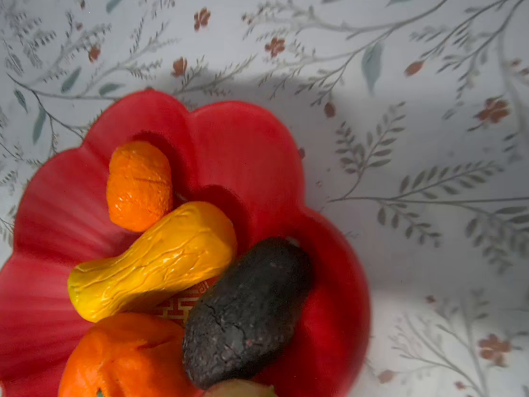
How wide must the gripper open to fit around the gourd at pixel (x=183, y=252) in cm? Round it. 4 centimeters.
What's the grasp width for the dark avocado at pixel (x=243, y=319) in cm? Round it. 5 centimeters.
Which is more close to camera, the red fruit bowl at pixel (x=227, y=145) or the dark avocado at pixel (x=243, y=319)? The dark avocado.
how long the gourd at pixel (x=183, y=252) is in cm? Round it. 11 centimeters.
What's the end-to-end length of the dark avocado at pixel (x=243, y=319) in cm? Round it. 9 centimeters.
